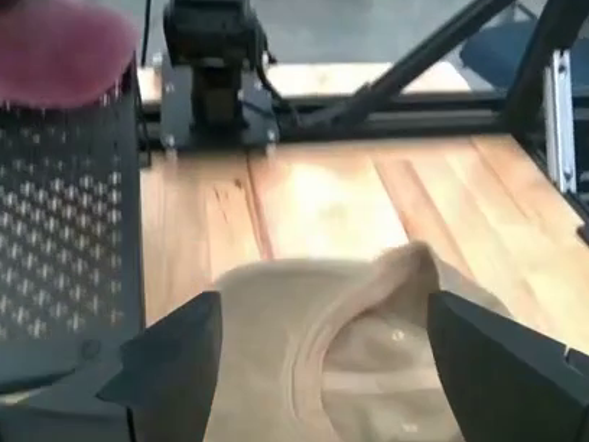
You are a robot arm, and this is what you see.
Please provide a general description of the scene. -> A beige, fabric-like item with a raised fold lies on a wooden surface between two dark gripper fingers. A dark panel with a pattern of openings stands at the left, with a blurry pink object above it. Black frame bars and a dark mounted device are visible toward the back.
I want the one farther from the camera, pixel (57, 227) or pixel (562, 358). -> Pixel (57, 227)
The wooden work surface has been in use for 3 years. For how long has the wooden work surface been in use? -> The wooden work surface has been in use for 3 years.
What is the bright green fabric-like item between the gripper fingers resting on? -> The fabric-like item is beige rather than bright green, and it is resting on a wooden surface.
When you look at this picture and think about how far things are from the camera, which would you say is nearer, pixel (293, 58) or pixel (84, 396)? -> Pixel (84, 396)
How far from the camera would you say pixel (471, 384) is? Report lengths in centimetres. Roughly is fine. -> Approximately 9 cm
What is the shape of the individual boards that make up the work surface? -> The boards are long, straight strips.
Is the spot at (355, 360) less than 20 cm out from the lens? -> No
